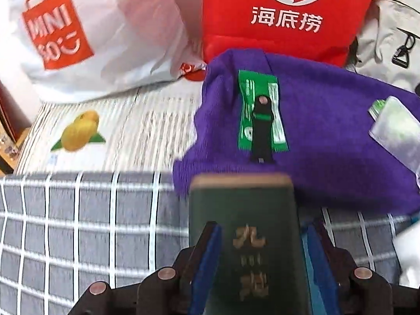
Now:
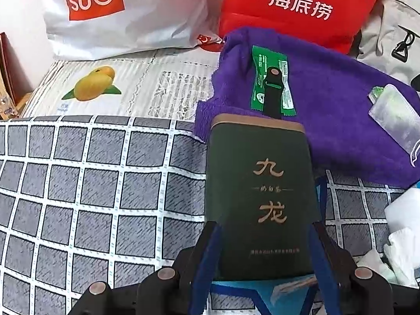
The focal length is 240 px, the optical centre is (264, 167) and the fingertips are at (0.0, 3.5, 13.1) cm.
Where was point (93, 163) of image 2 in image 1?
[85, 223]
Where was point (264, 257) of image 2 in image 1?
out of view
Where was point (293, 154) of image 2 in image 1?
[275, 215]
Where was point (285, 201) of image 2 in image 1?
[267, 270]
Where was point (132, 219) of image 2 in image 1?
[127, 279]
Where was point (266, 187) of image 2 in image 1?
[247, 257]
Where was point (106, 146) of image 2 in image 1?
[95, 205]
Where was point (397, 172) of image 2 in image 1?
[401, 202]
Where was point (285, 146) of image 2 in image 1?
[266, 207]
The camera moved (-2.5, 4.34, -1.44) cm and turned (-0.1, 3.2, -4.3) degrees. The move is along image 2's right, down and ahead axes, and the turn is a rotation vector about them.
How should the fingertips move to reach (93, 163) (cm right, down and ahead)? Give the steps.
In image 1: (85, 223)
Lens distortion: too large to triangulate
Estimated depth ≈ 18.0 cm
Right of the camera ≈ -15.8 cm
Down from the camera ≈ -0.3 cm
Offset = (right, down, depth) - fingertips = (-15.8, -0.3, 18.0) - (0.0, 3.5, 13.1) = (-15.8, -3.8, 4.9) cm
Would the fingertips close on that exact spot? no
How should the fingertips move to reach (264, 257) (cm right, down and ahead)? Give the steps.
In image 1: out of view, so can't triangulate
Estimated depth ≈ 13.5 cm
Right of the camera ≈ 0.0 cm
Down from the camera ≈ 5.4 cm
Offset = (right, down, depth) - fingertips = (0.0, 5.4, 13.5) - (0.0, 3.5, 13.1) = (0.0, 1.9, 0.4) cm
Would the fingertips close on that exact spot? no
